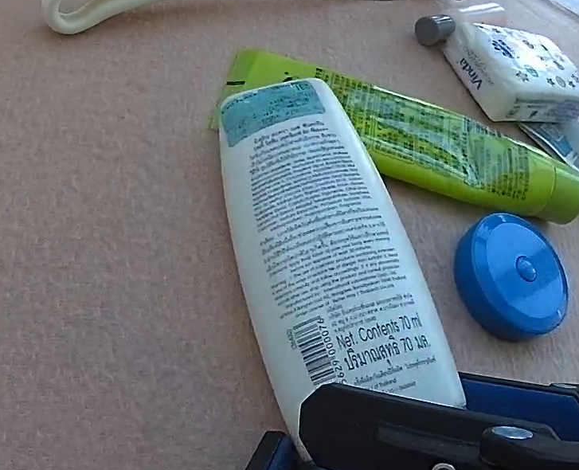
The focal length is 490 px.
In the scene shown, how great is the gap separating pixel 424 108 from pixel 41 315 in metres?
0.157

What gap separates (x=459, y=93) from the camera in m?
0.226

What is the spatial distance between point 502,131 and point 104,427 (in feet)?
0.700

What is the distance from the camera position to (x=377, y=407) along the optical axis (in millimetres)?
91

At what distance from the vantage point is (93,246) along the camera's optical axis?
0.134 meters

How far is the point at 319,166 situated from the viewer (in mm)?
135

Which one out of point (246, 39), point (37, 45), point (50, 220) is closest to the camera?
point (50, 220)

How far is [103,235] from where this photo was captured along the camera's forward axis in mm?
137

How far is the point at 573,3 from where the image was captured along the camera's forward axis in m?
0.398

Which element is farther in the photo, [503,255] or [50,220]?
[503,255]

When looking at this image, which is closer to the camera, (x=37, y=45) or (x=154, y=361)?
(x=154, y=361)

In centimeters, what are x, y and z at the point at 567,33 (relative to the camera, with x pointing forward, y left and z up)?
(33.6, -21.6, 17.8)

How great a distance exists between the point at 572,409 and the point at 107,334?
12.3 centimetres

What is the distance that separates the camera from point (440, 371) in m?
0.110

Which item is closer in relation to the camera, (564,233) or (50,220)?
(50,220)

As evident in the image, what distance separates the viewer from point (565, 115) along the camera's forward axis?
0.758 feet

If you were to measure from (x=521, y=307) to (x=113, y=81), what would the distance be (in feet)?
0.544

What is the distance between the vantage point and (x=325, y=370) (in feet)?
0.364

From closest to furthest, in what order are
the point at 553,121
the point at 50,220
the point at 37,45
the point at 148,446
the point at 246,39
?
the point at 148,446 → the point at 50,220 → the point at 37,45 → the point at 246,39 → the point at 553,121

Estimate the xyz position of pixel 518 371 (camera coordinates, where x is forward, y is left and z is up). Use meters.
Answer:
(0.159, -0.082, -0.049)

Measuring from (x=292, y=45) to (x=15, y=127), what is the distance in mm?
116

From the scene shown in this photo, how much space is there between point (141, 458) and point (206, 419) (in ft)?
0.067

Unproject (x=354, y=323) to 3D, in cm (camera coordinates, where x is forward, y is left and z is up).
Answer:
(11.3, -1.5, -2.1)
